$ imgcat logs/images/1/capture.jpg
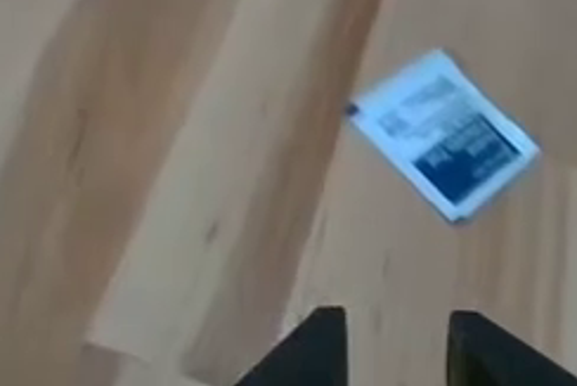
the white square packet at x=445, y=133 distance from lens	249 mm.
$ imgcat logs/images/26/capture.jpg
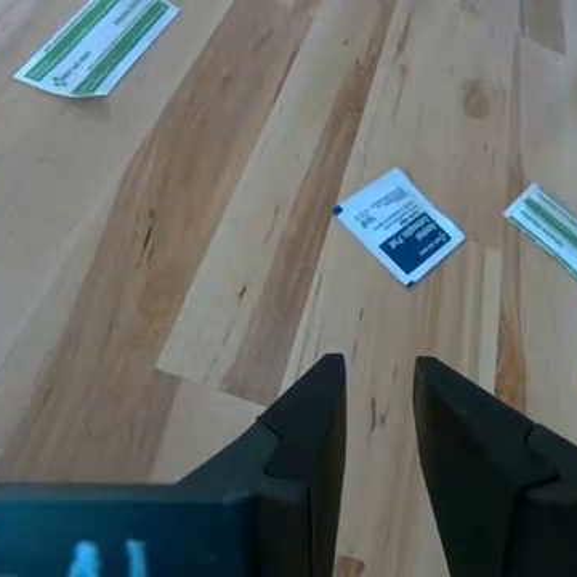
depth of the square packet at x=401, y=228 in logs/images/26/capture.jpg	247 mm.
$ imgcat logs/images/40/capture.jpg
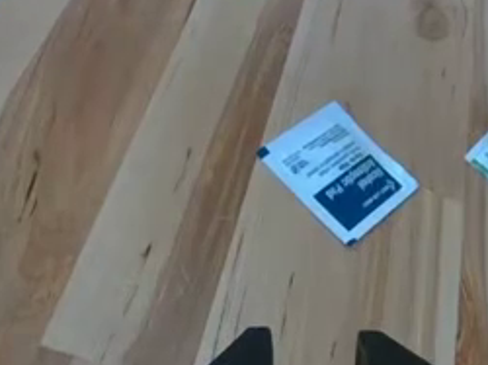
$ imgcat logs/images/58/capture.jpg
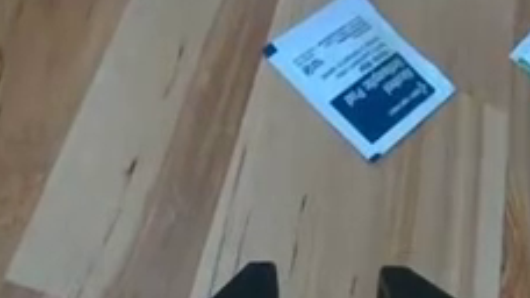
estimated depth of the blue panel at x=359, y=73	247 mm.
